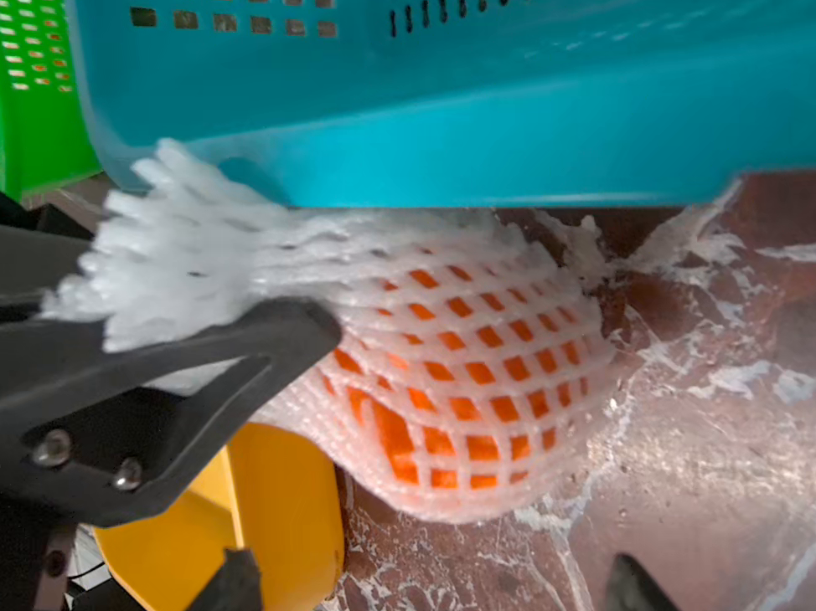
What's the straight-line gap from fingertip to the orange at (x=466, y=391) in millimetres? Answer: 41 millimetres
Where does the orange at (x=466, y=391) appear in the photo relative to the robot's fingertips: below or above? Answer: above
